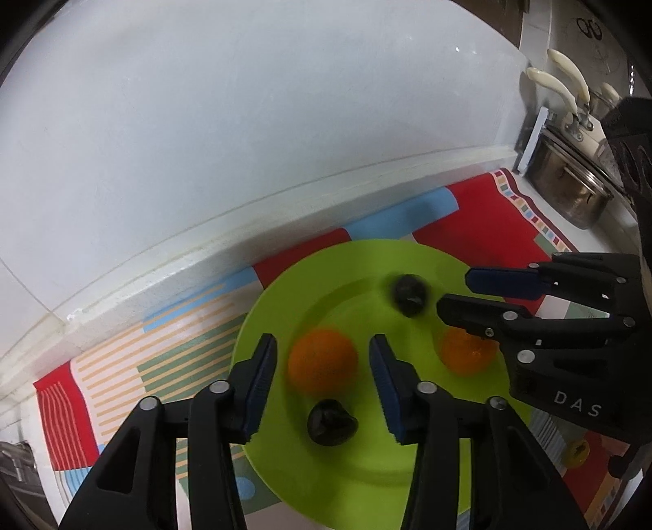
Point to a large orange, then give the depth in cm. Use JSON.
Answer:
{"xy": [323, 361], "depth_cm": 13.8}

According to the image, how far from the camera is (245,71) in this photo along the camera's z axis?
101mm

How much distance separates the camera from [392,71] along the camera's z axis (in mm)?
143

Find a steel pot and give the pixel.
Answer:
(571, 184)

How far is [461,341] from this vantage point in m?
0.139

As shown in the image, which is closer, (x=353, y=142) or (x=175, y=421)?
(x=175, y=421)

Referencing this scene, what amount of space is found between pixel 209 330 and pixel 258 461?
101mm

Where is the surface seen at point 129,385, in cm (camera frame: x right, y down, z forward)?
(-15.4, 8.7, 14.0)

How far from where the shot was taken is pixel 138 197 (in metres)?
0.120

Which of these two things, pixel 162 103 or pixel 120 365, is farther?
pixel 120 365

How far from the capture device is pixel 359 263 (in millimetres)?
197

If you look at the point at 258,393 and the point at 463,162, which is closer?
the point at 258,393

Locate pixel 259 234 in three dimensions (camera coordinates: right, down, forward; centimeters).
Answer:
(-4.8, -3.2, 18.4)

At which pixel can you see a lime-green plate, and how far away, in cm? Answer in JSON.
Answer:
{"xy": [367, 469], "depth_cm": 11.8}

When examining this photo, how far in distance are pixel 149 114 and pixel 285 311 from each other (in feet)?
0.503

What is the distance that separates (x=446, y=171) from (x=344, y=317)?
21.7cm

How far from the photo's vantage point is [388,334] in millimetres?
173

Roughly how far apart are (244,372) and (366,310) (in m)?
0.117

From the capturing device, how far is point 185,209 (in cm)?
14.8

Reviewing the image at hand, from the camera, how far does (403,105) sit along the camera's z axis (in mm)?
174

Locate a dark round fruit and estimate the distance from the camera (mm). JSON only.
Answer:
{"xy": [410, 294], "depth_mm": 173}
